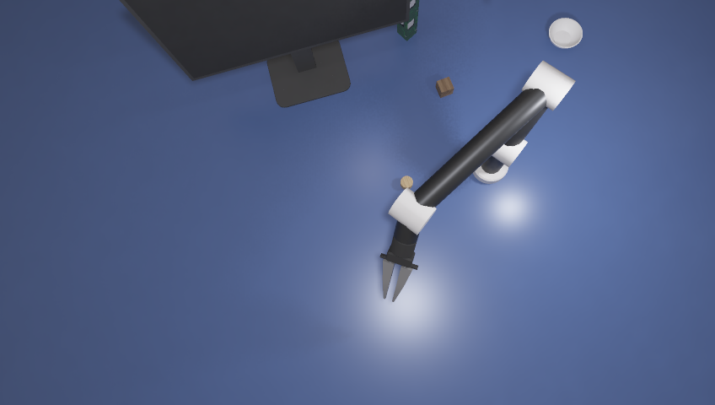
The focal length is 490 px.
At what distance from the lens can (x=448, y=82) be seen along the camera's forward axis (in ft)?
4.437

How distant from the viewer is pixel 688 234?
1262 mm

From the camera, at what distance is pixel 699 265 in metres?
1.246

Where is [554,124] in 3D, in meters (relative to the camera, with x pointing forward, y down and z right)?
(1.345, -0.213, 0.538)

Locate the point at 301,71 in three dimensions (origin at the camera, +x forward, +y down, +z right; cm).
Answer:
(141.5, -37.7, -16.1)

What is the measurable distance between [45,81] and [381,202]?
3.535 feet

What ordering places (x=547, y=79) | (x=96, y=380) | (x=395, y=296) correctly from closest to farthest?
(x=547, y=79)
(x=395, y=296)
(x=96, y=380)

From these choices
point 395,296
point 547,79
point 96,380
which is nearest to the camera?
point 547,79

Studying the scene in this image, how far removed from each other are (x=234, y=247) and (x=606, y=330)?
983 millimetres

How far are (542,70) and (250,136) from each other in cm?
79.7

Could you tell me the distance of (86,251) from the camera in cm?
136.7

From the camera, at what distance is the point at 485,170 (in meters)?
1.286

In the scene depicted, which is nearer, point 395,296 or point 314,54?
point 395,296

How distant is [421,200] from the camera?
102.6cm

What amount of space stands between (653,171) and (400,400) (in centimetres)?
88.8

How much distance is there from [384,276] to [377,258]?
0.501 feet

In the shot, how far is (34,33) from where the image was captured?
1519mm

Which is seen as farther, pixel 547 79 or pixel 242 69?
pixel 242 69

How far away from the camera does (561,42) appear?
1387 mm

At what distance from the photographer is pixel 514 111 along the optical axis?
991 mm

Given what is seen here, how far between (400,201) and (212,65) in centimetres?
61.5

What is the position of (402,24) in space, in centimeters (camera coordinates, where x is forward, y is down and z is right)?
(136.6, -49.3, 12.5)
